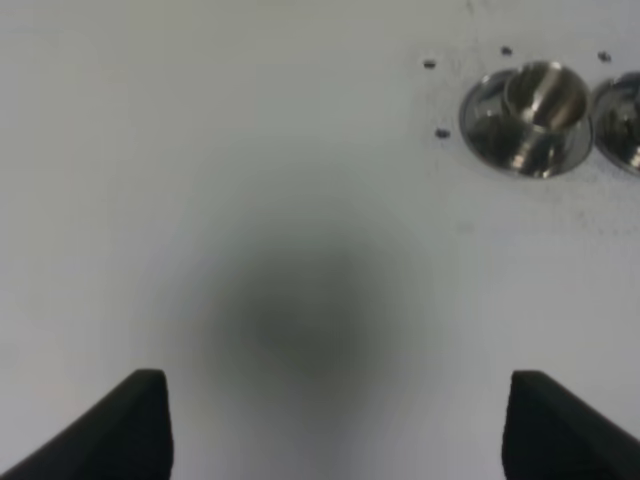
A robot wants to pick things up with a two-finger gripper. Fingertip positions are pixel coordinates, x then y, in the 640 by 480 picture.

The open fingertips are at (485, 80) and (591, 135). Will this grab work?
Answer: Yes

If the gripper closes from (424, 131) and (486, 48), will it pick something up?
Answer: No

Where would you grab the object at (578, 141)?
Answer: [[470, 114], [590, 137]]

